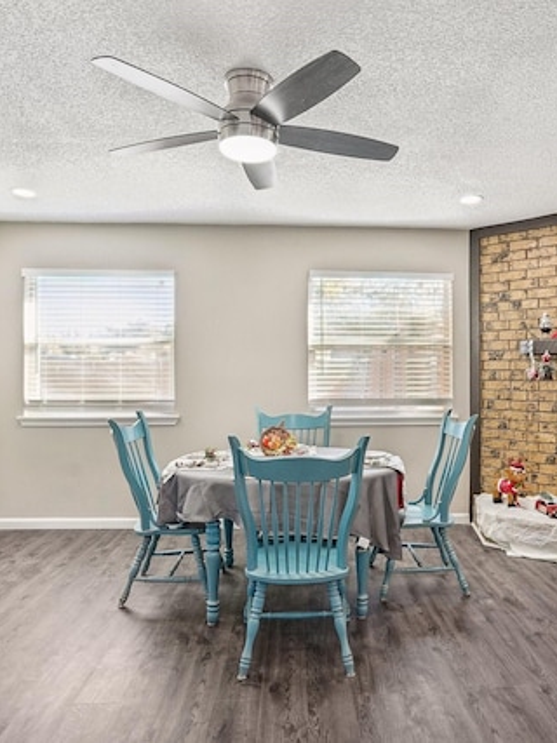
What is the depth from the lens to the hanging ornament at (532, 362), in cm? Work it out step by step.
Opposite edges: (527, 339), (533, 380)
Actual size across the view ≈ 32.2 cm
Size in pixels = sqrt((533 - 527)^2 + (380 - 339)^2) = 41 px
Focal length ≈ 580 px
Distance = focal length * actual size / size in pixels = 580 * 32.2 / 41 = 455.5 cm
